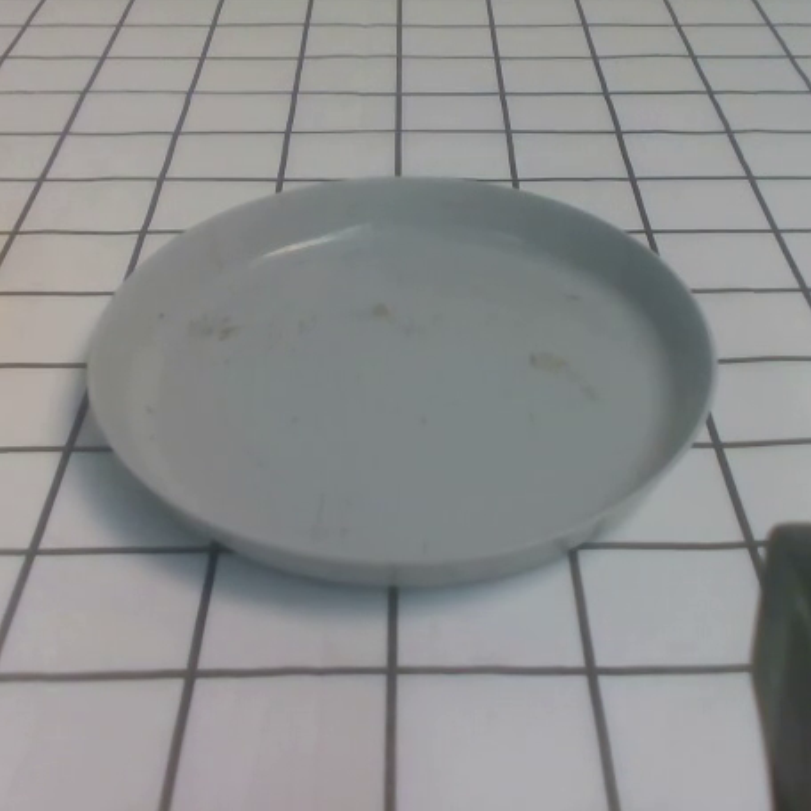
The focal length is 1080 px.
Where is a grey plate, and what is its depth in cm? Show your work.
Pixel: (411, 383)
Edges: (89, 382), (712, 382)
Size in pixels = 712 - 89 = 623 px
Physical size ~ 18.9 cm
Depth = focal length * physical size / size in pixels = 1080 * 18.9 / 623 = 32.8 cm
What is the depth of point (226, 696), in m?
0.27
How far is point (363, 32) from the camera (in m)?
0.57
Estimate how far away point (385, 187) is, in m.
0.42
